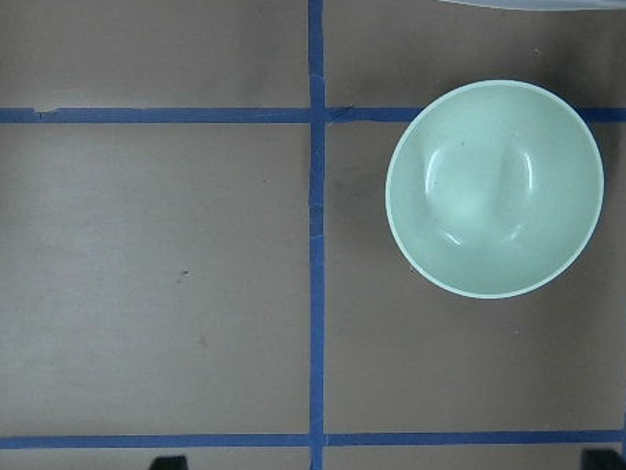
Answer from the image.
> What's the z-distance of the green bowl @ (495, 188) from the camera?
About 44.1 cm.
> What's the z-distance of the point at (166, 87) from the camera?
About 43.5 cm.
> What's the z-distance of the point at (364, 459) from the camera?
About 48.4 cm.
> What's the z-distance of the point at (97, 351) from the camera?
About 46.9 cm.
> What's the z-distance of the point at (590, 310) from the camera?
About 46.2 cm.
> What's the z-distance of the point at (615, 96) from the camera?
About 43.5 cm.
